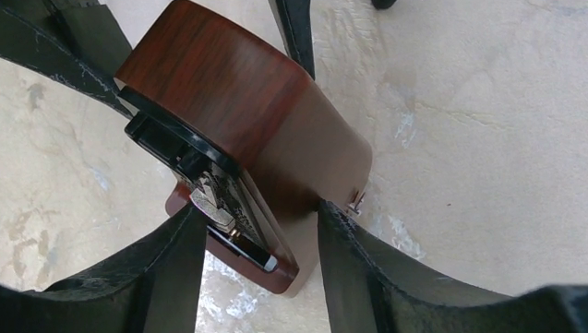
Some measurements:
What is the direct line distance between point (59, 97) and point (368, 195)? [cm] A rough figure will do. 25 centimetres
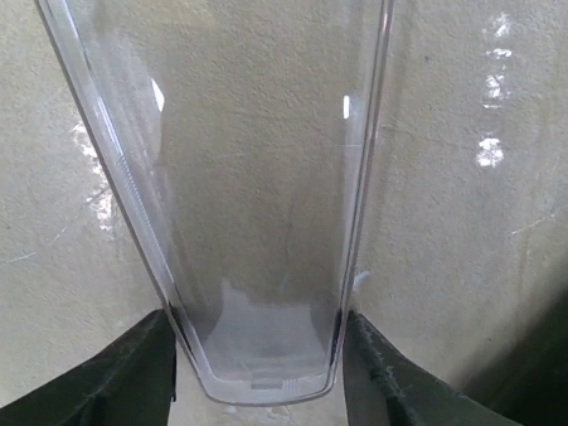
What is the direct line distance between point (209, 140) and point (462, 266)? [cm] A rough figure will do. 7 centimetres
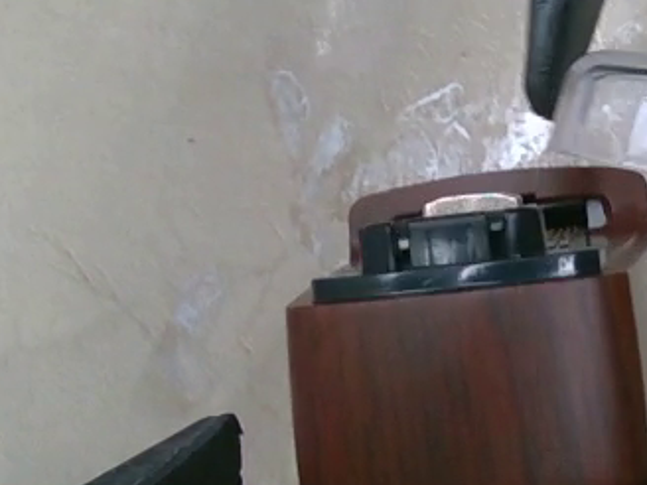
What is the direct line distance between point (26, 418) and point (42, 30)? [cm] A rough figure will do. 14 centimetres
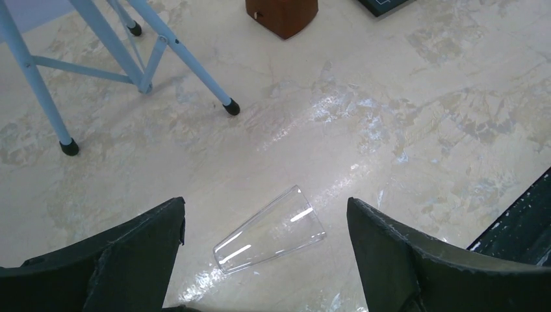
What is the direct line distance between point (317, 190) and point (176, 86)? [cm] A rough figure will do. 28 centimetres
